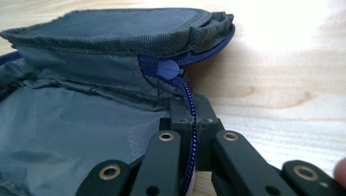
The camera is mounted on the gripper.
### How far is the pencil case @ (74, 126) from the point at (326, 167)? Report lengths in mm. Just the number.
159

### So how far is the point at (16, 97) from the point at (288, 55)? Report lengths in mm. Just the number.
250

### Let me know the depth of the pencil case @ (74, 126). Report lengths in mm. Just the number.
130

